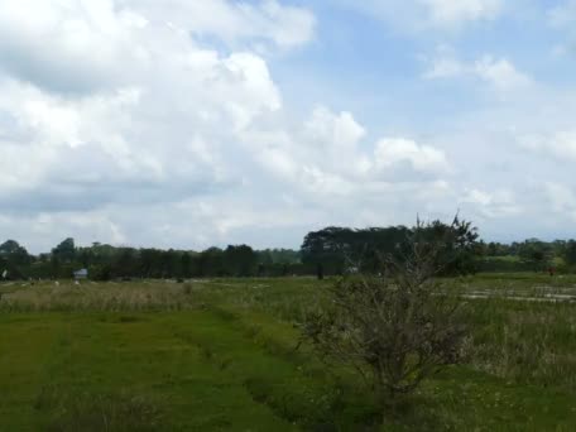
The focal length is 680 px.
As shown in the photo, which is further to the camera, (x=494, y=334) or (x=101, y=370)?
(x=494, y=334)

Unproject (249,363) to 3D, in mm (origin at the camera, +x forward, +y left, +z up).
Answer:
(21353, 1216, -4653)

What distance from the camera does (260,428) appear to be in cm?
1364

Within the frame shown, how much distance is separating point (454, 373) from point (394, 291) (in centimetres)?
628

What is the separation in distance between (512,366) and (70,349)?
1631cm

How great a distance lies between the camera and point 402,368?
13530mm

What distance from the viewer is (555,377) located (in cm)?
1877

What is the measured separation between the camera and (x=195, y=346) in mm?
27044

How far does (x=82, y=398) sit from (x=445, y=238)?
9.35 m

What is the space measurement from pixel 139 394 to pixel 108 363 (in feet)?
21.5

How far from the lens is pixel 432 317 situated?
12.9 meters

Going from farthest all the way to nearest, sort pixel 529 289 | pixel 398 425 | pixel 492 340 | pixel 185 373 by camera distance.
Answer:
pixel 529 289 → pixel 492 340 → pixel 185 373 → pixel 398 425

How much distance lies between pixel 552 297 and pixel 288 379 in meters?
26.8

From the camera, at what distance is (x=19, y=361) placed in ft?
78.1

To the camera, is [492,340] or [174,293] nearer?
[492,340]

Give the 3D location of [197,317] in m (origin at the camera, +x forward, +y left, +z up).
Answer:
(41.07, 5.48, -6.18)

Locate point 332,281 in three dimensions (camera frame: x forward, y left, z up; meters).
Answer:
(14.27, -0.95, -1.38)

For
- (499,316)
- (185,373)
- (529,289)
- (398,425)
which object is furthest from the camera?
(529,289)

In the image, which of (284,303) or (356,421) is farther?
(284,303)

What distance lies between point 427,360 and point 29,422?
843 centimetres

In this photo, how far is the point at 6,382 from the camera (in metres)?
19.7

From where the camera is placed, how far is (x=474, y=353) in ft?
64.5

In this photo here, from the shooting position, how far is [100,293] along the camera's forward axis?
5684 centimetres
